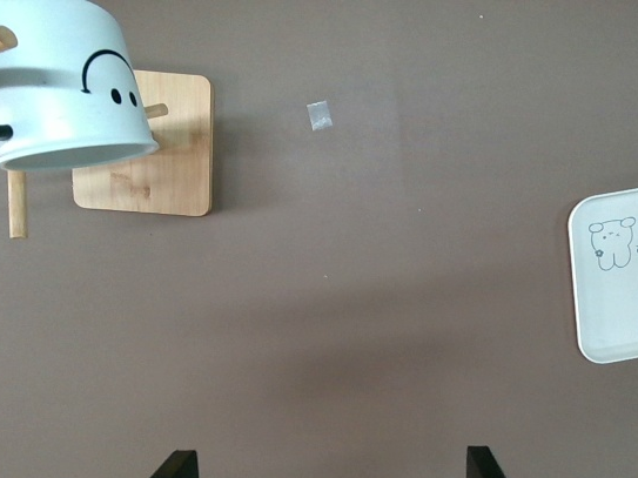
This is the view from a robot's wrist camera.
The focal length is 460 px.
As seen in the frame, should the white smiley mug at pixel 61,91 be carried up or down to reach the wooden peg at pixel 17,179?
down

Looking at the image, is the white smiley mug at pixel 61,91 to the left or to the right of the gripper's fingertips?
left

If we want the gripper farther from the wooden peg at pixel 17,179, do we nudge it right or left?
right

